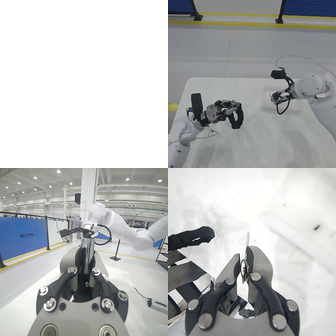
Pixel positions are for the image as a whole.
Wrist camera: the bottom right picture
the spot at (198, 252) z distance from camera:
0.464m
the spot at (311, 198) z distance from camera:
0.223m
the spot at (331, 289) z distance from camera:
0.284m
